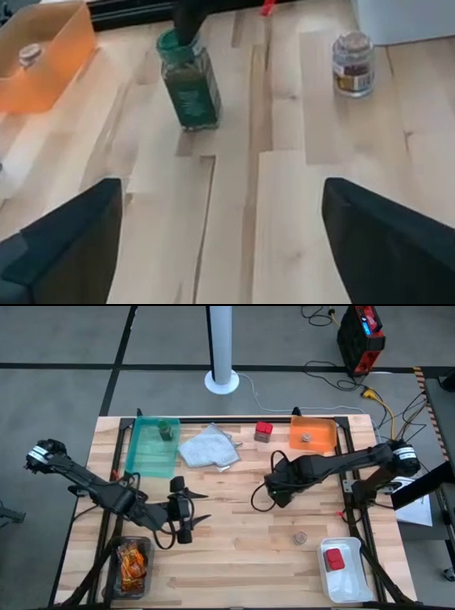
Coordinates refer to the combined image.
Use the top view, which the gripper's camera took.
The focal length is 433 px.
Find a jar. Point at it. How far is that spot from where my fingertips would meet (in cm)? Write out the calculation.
Where the fingertips would meet: at (225, 195), depth ~ 11.0 cm
Jar: at (191, 83), depth ~ 42.9 cm
Forward = object depth - fingertip depth = 42.9 - 11.0 = 31.9 cm
Right of the fingertips ~ -0.4 cm
Down from the fingertips ~ -5.6 cm
Distance = sqrt(forward**2 + right**2 + down**2) = sqrt(31.9**2 + (-0.4)**2 + (-5.6)**2) = 32.4 cm
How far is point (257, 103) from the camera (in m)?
0.48
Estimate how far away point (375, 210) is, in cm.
8.5
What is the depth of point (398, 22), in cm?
46.6
